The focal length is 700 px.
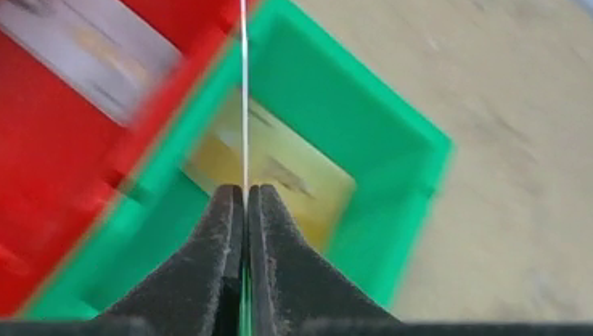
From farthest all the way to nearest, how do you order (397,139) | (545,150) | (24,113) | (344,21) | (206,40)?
1. (545,150)
2. (344,21)
3. (397,139)
4. (24,113)
5. (206,40)

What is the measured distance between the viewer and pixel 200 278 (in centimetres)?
9.2

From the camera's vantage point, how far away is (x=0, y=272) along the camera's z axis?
0.26 metres

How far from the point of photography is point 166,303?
0.08 m

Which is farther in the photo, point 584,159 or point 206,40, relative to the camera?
point 584,159

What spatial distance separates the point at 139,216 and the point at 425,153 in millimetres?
153

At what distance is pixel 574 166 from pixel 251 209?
0.44m

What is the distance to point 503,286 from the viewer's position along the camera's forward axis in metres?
0.45

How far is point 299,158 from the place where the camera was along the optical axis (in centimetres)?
38.2

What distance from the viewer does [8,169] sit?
1.028 ft

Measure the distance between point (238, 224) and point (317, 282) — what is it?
1.09 inches

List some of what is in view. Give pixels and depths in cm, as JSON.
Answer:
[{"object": "yellow card", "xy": [294, 166], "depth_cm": 37.9}, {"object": "green bin", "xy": [394, 134], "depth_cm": 35.2}]

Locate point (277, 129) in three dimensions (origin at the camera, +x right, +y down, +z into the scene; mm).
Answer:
(-11, -21, 381)

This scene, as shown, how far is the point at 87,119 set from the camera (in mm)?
339

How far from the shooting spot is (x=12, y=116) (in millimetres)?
320

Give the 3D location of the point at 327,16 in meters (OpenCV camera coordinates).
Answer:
(0.019, -0.097, 0.443)

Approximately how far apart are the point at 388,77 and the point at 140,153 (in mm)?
227

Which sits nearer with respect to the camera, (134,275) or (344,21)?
(134,275)
